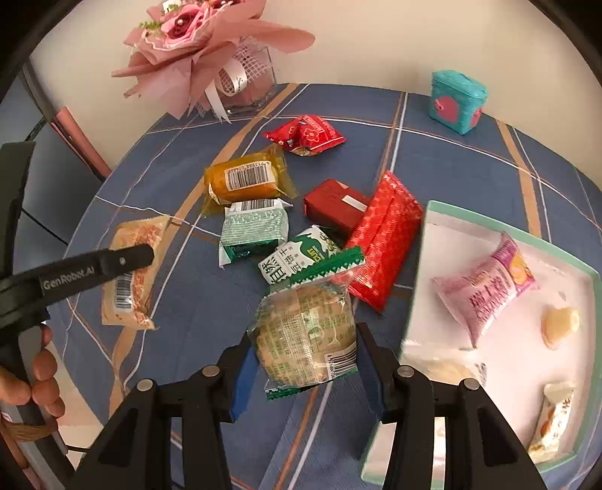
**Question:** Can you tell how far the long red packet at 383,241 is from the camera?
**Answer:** 17.9 cm

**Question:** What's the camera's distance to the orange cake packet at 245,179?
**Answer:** 21.8 cm

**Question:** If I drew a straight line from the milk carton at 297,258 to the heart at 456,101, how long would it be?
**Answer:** 32.0 cm

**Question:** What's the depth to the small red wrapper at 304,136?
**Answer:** 23.0 cm

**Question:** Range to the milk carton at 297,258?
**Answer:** 18.4 cm

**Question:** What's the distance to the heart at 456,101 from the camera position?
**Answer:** 21.3 cm

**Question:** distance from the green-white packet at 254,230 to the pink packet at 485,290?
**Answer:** 20.1 cm

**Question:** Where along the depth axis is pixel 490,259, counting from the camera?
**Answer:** 14.4 cm

